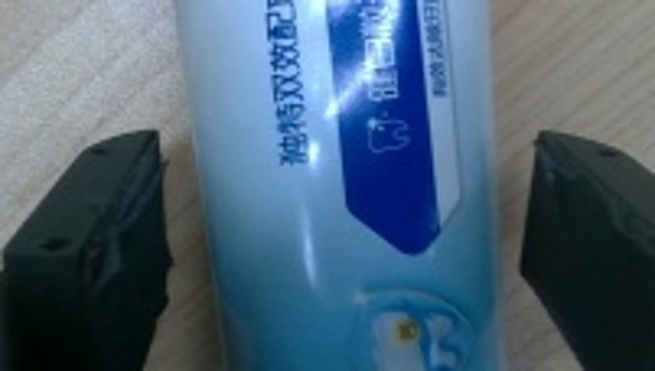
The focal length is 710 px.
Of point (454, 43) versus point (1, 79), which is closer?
point (454, 43)

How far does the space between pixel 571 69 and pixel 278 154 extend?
5.8cm

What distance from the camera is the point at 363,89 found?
0.276 feet

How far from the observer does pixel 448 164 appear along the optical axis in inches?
3.39

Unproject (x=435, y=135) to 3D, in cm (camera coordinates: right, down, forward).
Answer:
(1.3, -0.6, 8.5)

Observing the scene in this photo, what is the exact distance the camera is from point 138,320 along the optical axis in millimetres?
85

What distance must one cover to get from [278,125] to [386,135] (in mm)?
13

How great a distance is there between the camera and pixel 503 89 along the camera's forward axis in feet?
0.382

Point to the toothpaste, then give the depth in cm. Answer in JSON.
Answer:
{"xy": [340, 131], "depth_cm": 8.4}

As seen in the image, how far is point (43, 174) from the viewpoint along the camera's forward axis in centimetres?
11.1

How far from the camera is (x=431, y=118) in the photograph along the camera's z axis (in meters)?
0.085

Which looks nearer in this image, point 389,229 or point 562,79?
point 389,229

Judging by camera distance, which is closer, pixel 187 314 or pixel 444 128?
pixel 444 128

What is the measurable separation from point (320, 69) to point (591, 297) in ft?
0.138

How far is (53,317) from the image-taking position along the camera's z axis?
0.230ft

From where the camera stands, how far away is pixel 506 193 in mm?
118

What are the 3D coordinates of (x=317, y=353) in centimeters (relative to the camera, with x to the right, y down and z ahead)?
(-0.1, 2.0, 8.6)
